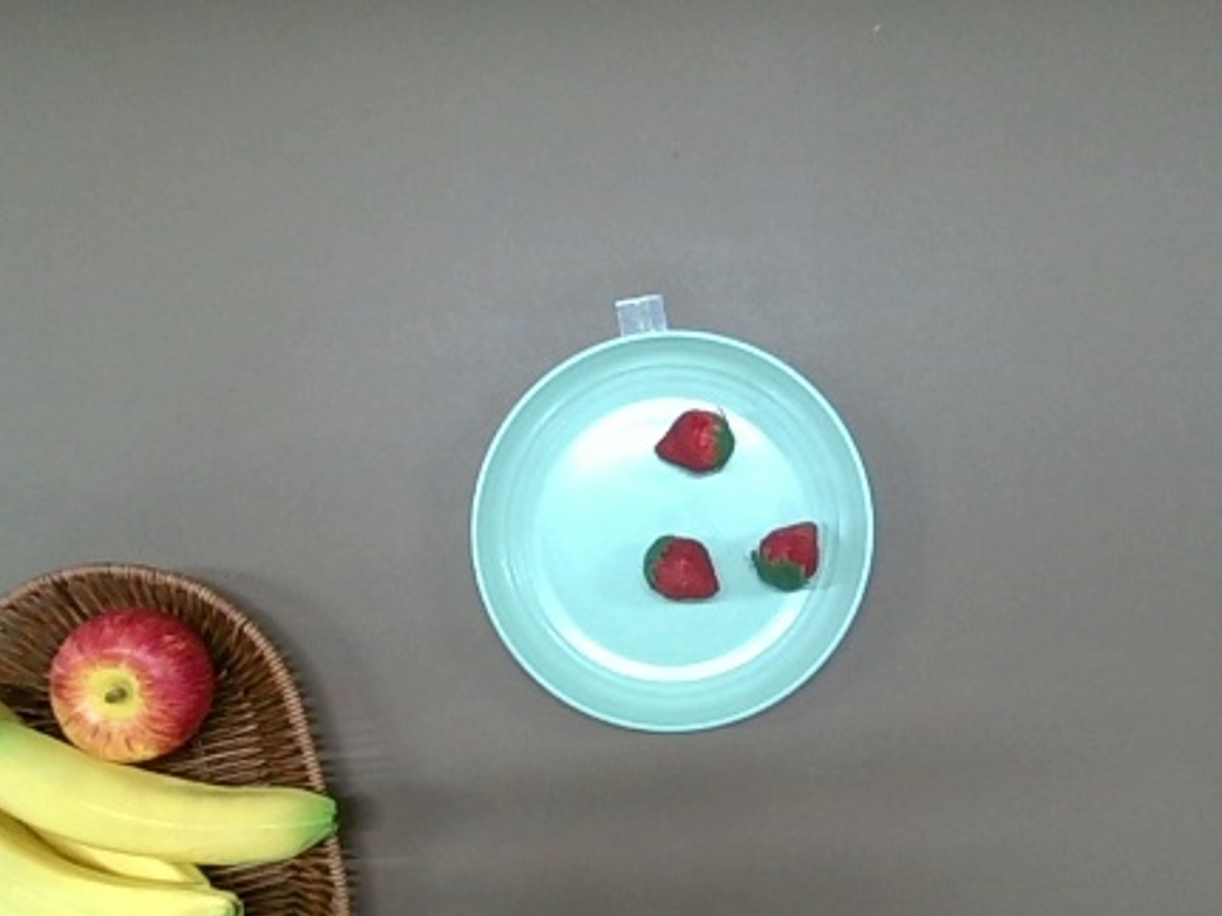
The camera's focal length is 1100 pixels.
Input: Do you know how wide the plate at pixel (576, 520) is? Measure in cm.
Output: 20.0 centimetres wide.
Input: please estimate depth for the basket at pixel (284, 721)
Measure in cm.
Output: I'd estimate 56.0 centimetres.
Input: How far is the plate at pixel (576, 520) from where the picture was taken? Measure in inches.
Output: 22.2 inches, roughly.
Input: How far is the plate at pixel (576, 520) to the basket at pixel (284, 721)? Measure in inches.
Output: Around 7.1 inches, point to point.
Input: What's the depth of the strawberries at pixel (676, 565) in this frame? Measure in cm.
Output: Close to 53.3 centimetres.
